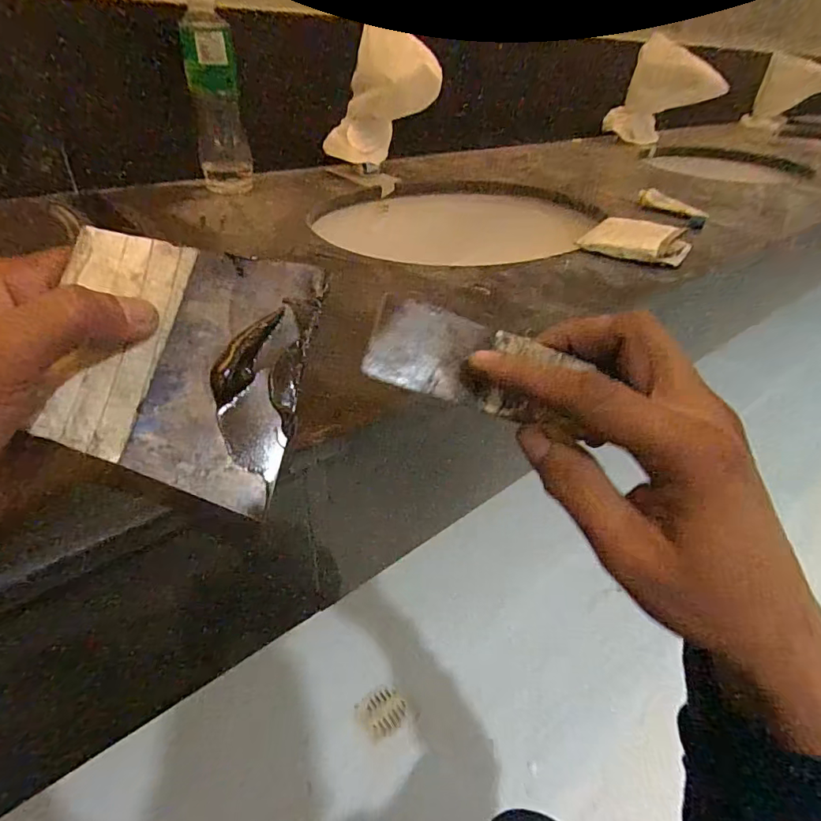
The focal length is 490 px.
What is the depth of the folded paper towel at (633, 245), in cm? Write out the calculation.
Endpoints: (583, 235), (689, 252)
Actual span ≈ 12.3 cm
Span in pixels = √((689 − 583)² + (252 − 235)²) = 107 px
Distance from the camera = focal length × actual span / span in pixels = 490 × 12.3 / 107 = 56.3 cm
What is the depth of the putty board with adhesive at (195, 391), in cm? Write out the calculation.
Endpoints: (60, 278), (312, 336)
Actual span ≈ 10.3 cm
Span in pixels = √((312 − 60)² + (336 − 278)²) = 259 px
Distance from the camera = focal length × actual span / span in pixels = 490 × 10.3 / 259 = 19.5 cm
